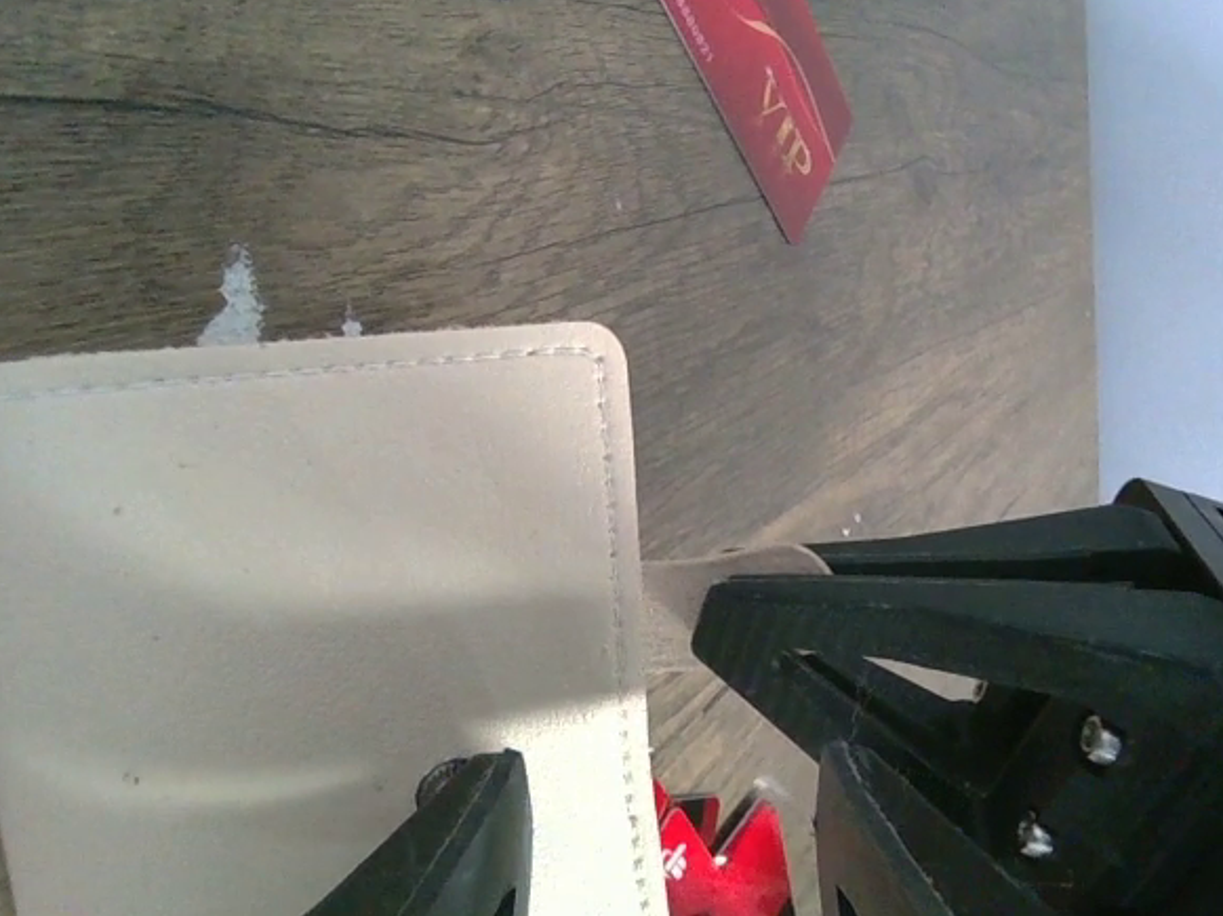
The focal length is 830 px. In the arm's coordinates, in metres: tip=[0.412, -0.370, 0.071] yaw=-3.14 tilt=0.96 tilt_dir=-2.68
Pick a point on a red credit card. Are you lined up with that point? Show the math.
Red credit card: at (752, 38)
Going straight down, the gripper lands at: (383, 705)
Error right in the image: about 0.103 m
Error up in the image: about 0.141 m
Image right, in the arm's axes = (cos(yaw), sin(yaw)) = (cos(-3.14), sin(-3.14)) = (-1.000, -0.002)
Image up, in the arm's axes = (-sin(yaw), cos(yaw)) = (0.002, -1.000)
Move = error right * image right + error up * image up = 0.103 * (-1.000, -0.002) + 0.141 * (0.002, -1.000) = (-0.103, -0.141) m
Target = tip + move = (0.412, -0.370) + (-0.103, -0.141) = (0.309, -0.511) m
Distance to move = sqrt((-0.103)^2 + (-0.141)^2) = 0.175 m
Lined up (within 0.02 m)? 0.175 >= 0.02, so no
